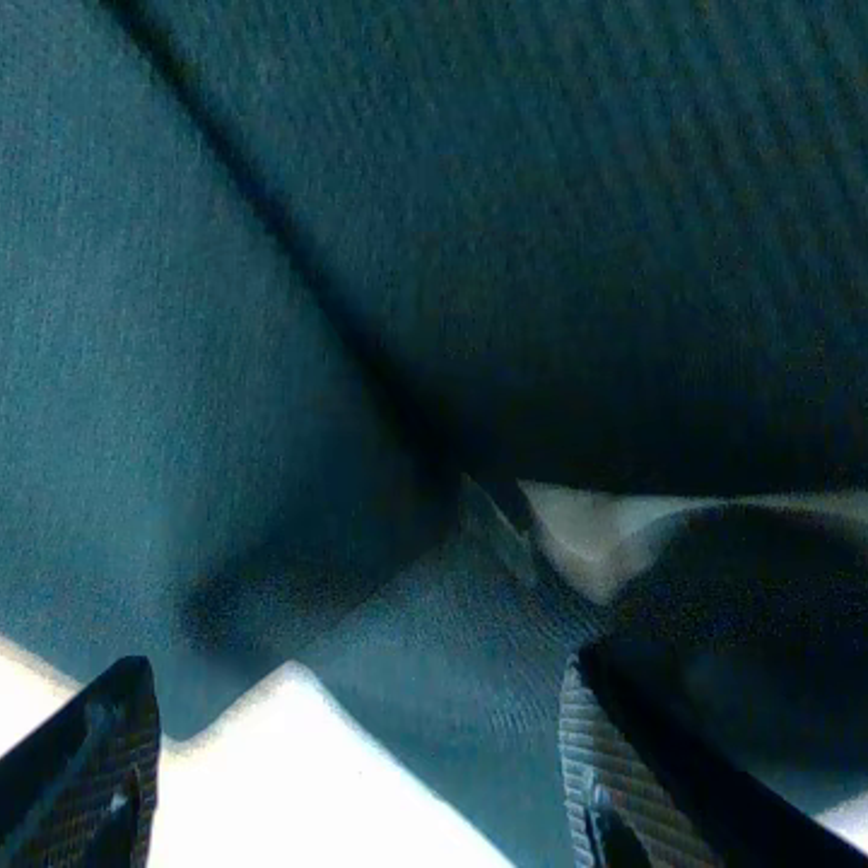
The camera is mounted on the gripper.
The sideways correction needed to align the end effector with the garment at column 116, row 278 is 1.6 in to the left.
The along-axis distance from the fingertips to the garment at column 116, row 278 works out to 2.4 in.
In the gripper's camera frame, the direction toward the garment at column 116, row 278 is up.
